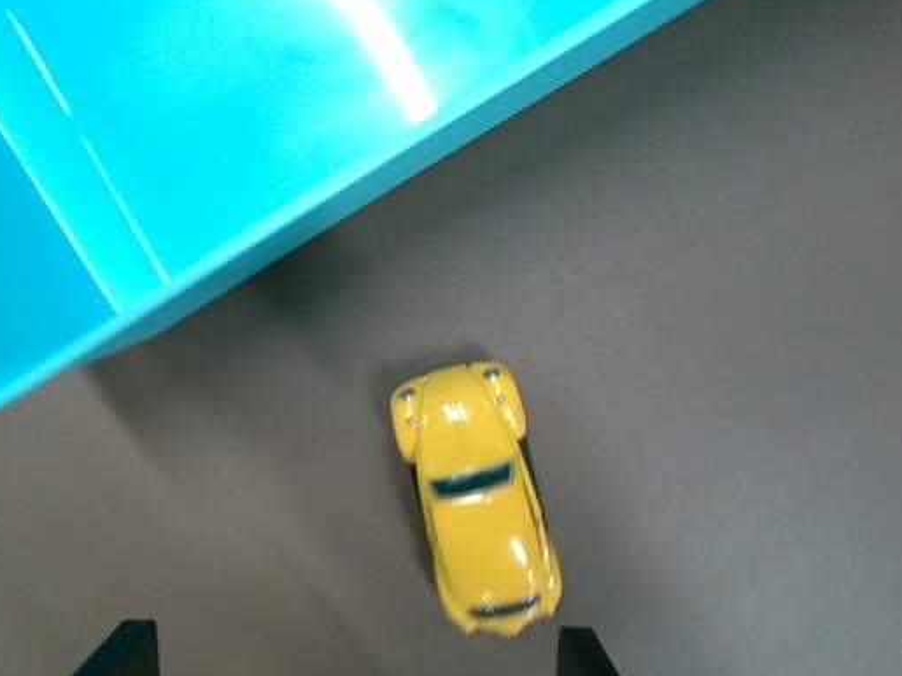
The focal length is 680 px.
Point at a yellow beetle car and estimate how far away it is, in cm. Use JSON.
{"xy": [459, 426], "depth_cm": 23.1}
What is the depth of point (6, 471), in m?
0.269
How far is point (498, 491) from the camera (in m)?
0.231
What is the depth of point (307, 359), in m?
0.257
